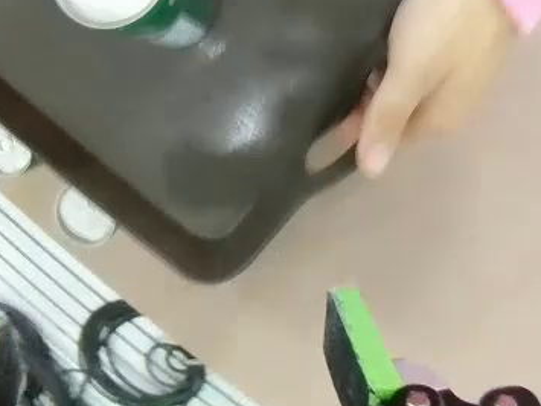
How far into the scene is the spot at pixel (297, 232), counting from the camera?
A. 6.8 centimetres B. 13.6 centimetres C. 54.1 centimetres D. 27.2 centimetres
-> C.
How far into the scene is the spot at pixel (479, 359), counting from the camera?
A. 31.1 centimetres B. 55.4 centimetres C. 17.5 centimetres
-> B.
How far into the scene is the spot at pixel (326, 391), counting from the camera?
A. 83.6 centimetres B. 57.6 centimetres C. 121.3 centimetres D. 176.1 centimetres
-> B.
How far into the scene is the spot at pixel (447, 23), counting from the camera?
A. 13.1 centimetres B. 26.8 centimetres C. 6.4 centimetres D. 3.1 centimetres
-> B.
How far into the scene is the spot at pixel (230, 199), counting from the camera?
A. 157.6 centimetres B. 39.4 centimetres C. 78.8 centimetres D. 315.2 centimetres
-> B.
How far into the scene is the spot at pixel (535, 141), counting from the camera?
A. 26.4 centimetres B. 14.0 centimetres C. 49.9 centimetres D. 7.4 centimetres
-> C.
